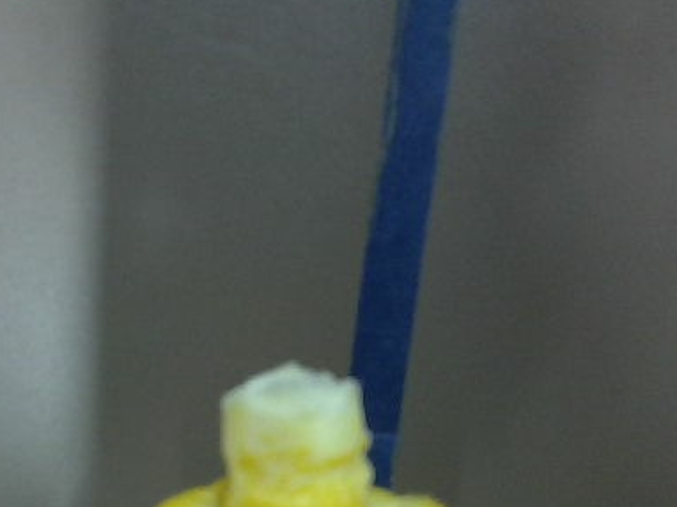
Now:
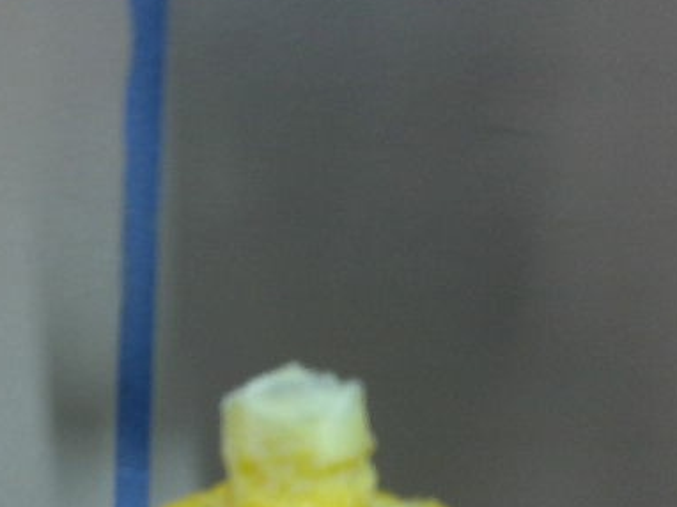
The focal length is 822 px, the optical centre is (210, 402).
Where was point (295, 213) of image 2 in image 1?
[667, 32]
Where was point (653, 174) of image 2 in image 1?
out of view
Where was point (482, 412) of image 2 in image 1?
out of view
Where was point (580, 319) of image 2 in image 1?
out of view
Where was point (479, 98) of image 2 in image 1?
out of view
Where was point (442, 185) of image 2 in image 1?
out of view
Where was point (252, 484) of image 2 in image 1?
moved
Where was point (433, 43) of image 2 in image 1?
out of view
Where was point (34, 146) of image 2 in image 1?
out of view
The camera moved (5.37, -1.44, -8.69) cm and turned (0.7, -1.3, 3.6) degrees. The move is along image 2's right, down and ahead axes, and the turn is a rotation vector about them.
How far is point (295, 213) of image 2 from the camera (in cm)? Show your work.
Same point in image 1: (667, 32)
Lens distortion: small
Corrected for the turn = (667, 32) rotated by (-0.7, 1.3, -3.6) degrees = (665, 11)
Shift in x = 665 - 295 = 370 px
Pixels from centre = 665 - 210 = 455 px
Depth = (focal length * move right - pixels from centre * move ahead) / shift = (822 * 5.37 - 455 * (-8.69)) / 370 = (4414.14 - (-3953.95)) / 370 = 8368.09 / 370 = 22.6 cm
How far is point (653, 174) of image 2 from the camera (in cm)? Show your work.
Same point in image 1: out of view, so can't triangulate
Depth by eye ≈ 22.3 cm
